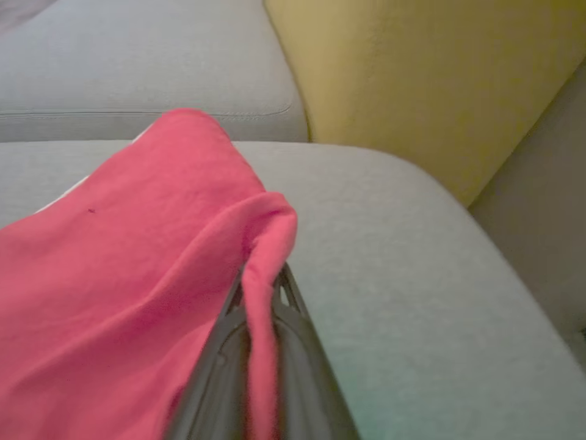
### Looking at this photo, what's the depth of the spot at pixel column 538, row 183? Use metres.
Estimated at 0.469m.

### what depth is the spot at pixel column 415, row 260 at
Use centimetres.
The camera is 23.5cm from the spot at pixel column 415, row 260.

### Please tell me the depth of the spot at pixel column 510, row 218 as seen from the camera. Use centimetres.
Close to 51.4cm.

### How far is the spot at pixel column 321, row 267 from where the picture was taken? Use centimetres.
Looks like 20.8cm.

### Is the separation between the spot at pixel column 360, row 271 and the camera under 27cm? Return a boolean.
True

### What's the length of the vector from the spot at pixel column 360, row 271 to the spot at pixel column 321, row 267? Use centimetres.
approx 2.8cm

